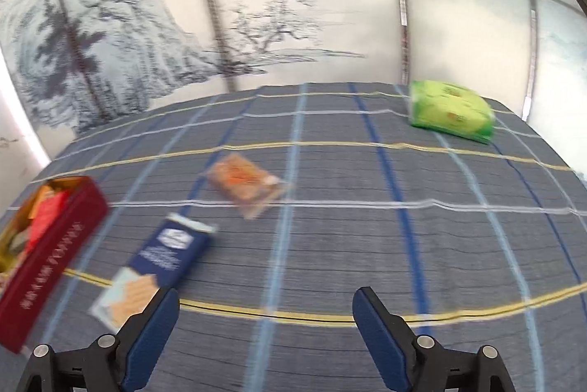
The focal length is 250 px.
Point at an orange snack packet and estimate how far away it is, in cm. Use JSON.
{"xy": [245, 181], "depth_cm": 24.3}
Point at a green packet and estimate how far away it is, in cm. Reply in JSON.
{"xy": [451, 111], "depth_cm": 25.7}
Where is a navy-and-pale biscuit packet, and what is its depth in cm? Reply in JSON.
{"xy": [159, 266], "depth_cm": 18.5}
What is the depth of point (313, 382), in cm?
12.3
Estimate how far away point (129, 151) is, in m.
0.417
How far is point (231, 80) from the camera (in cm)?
65.3
